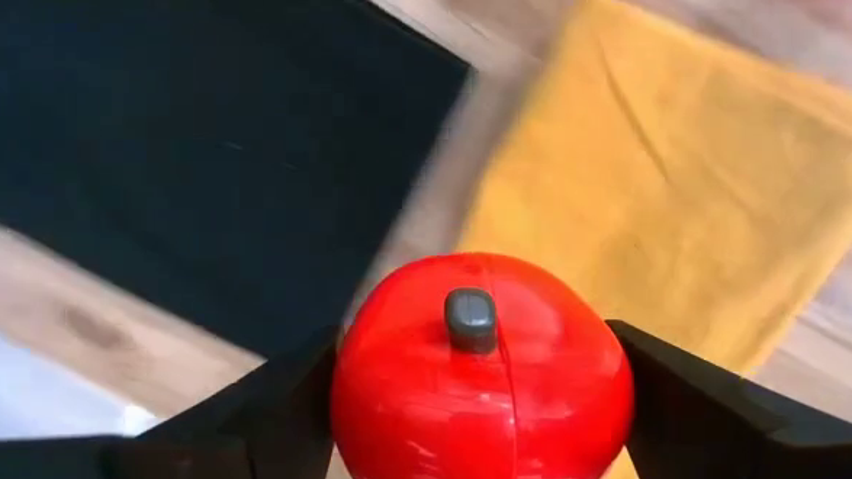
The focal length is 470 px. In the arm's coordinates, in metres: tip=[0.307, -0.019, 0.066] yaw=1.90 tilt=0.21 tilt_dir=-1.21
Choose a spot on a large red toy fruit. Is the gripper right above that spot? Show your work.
Large red toy fruit: at (482, 383)
Where the gripper would land: (479, 343)
Error right in the picture ≈ 0.005 m
Error up in the picture ≈ 0.010 m (measured in the arm's xy plane; from this camera angle, the point appears below the landing spot)
Picture right, in the arm's axes = (cos(yaw), sin(yaw)) = (cos(1.90), sin(1.90)) = (-0.323, 0.946)
Picture up, in the arm's axes = (-sin(yaw), cos(yaw)) = (-0.946, -0.323)
Move = error right × picture right + error up × picture up = 0.005 × (-0.323, 0.946) + 0.010 × (-0.946, -0.323) = (-0.011, 0.001) m
Goal = tip + move = (0.307, -0.019) + (-0.011, 0.001) = (0.296, -0.018) m
Distance to move = √((-0.011)² + 0.001²) = 0.011 m
Lined up (within 0.02 m)? 0.011 < 0.02, so yes
